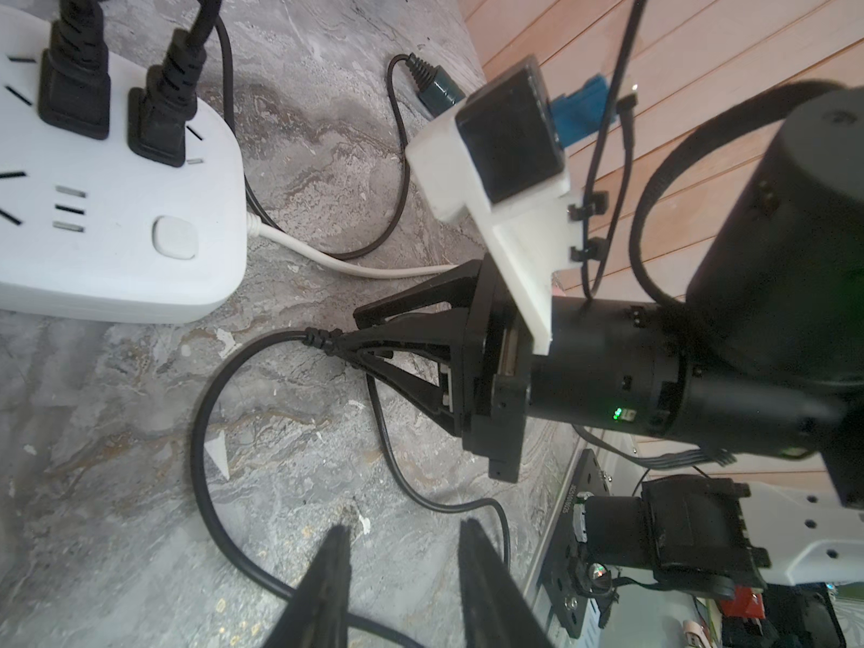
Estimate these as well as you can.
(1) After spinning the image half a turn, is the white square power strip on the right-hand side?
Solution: yes
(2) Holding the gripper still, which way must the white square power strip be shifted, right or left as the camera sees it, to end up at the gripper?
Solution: right
